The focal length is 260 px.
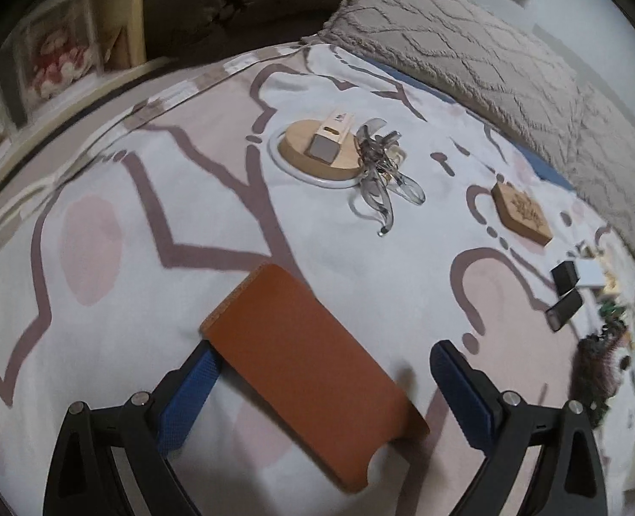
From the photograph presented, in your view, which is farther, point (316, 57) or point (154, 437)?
point (316, 57)

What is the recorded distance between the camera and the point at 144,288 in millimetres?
107

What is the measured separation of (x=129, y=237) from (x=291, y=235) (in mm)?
92

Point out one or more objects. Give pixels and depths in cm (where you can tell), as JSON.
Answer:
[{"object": "grey textured pillow", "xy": [497, 62]}, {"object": "bed cover", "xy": [112, 215], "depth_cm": 11.6}, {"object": "orange leather sleeve", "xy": [313, 374], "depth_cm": 9.7}, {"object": "flat wooden coaster", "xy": [522, 214], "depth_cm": 21.0}, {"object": "small wooden block", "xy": [330, 137], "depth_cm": 15.8}]

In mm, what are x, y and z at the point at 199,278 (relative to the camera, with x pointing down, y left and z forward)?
(9, 57, 118)

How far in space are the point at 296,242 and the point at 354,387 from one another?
0.081m

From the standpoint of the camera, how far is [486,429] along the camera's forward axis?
54mm

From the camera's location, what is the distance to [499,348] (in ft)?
0.428

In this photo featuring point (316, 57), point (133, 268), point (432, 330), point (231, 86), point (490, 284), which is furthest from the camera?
point (316, 57)

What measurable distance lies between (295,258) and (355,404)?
0.254ft

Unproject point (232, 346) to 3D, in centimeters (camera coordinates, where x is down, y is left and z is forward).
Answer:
(3.5, 3.5, 9.8)

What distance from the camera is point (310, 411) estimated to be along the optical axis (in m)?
0.089

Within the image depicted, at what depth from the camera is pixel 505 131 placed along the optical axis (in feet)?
1.312

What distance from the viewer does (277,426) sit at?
0.092 metres

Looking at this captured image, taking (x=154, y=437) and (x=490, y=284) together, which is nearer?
(x=154, y=437)

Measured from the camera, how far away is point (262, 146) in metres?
0.183

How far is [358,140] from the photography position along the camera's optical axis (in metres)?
0.190

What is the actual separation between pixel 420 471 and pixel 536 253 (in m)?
0.232
